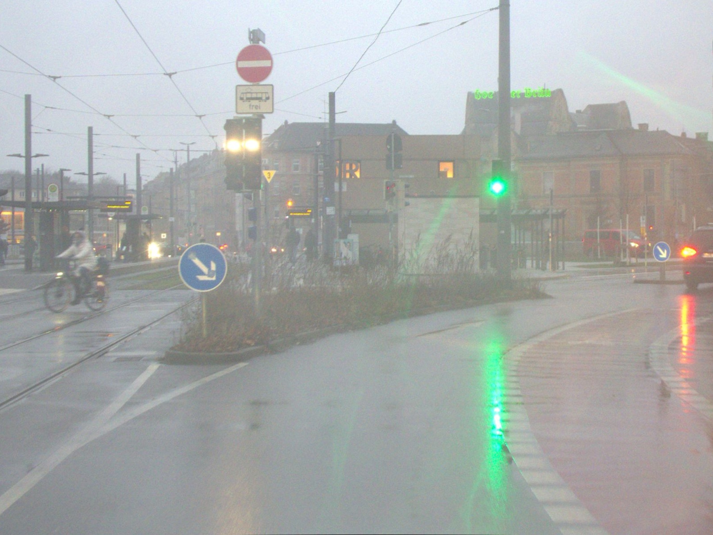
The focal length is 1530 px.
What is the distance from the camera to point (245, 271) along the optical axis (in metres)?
18.9

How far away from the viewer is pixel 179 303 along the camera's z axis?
1888cm

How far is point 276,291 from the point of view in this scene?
62.1 ft

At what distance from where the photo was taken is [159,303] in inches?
742

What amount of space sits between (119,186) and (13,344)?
231cm

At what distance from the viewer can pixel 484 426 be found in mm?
18629

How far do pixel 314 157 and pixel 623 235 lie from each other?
92.6ft

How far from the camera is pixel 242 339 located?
61.8ft

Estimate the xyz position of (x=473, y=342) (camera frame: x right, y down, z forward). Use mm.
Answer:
(1776, 1131, 23206)

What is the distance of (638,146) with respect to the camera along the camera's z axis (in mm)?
45494

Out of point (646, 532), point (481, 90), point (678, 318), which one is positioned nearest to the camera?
point (646, 532)

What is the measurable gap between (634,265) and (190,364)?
28.7 metres

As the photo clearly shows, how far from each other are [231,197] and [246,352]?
4884 mm

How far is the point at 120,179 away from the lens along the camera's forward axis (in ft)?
61.3

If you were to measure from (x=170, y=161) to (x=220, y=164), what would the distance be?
4486mm

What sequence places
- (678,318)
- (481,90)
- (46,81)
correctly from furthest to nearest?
1. (678,318)
2. (481,90)
3. (46,81)

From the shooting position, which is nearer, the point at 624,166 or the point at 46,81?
the point at 46,81

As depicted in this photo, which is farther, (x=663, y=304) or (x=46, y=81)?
(x=663, y=304)

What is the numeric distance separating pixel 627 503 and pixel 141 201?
1058cm

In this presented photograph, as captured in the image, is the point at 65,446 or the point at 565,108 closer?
the point at 65,446

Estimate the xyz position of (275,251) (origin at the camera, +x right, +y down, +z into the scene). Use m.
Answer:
(-1.00, -0.20, 18.90)

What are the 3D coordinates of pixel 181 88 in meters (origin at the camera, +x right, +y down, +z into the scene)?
(-2.65, -2.68, 23.10)

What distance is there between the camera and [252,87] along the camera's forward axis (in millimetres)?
23061
